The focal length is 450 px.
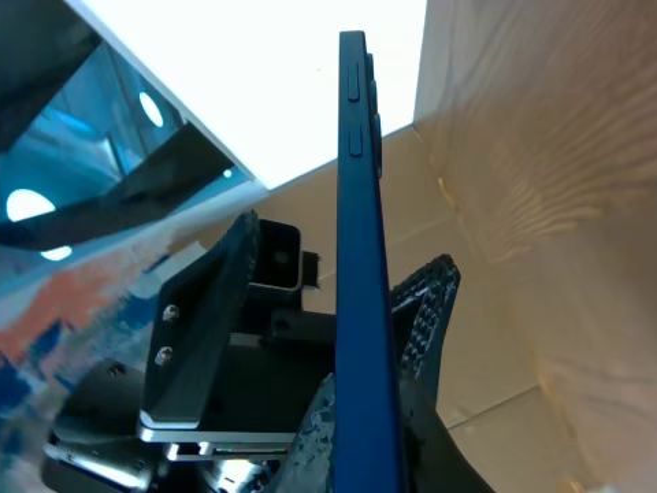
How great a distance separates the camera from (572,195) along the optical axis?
43.7cm

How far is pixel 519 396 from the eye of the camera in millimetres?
864

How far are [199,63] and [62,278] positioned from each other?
709 millimetres

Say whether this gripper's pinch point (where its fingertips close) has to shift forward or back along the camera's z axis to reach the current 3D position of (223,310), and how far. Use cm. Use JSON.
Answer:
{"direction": "forward", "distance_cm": 5.7}

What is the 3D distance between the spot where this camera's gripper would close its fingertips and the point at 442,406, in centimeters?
87.3

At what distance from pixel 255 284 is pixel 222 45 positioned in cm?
41.1

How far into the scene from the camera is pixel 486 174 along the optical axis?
0.656m

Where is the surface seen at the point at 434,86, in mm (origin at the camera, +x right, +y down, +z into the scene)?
(173, -258, 707)

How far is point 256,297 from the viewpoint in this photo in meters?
0.249

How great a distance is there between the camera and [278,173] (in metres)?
0.956

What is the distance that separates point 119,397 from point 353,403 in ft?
0.729

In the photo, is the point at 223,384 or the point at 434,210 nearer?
the point at 223,384

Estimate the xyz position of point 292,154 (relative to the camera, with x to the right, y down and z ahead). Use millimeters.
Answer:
(-71, -184, 891)

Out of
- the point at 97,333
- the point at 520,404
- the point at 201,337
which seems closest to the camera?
the point at 201,337

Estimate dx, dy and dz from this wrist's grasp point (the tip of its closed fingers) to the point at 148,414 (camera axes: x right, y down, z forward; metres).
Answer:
(-0.068, 0.024, 0.062)

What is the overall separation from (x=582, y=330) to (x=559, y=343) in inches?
4.76

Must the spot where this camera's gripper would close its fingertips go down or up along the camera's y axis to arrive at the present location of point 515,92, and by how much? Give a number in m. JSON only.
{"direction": "up", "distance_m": 0.199}

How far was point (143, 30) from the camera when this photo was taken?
48.9cm

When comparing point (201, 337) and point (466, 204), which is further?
point (466, 204)

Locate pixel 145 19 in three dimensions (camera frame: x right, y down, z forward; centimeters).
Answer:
(-19.3, -24.0, 47.8)

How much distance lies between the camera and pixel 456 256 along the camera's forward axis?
91.6cm

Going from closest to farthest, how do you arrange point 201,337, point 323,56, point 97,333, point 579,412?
point 201,337, point 323,56, point 579,412, point 97,333

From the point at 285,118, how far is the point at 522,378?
0.676 m

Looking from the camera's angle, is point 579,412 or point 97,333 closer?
point 579,412

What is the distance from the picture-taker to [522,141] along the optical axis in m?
0.496

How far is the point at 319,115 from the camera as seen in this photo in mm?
788

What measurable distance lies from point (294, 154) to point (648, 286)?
66.3cm
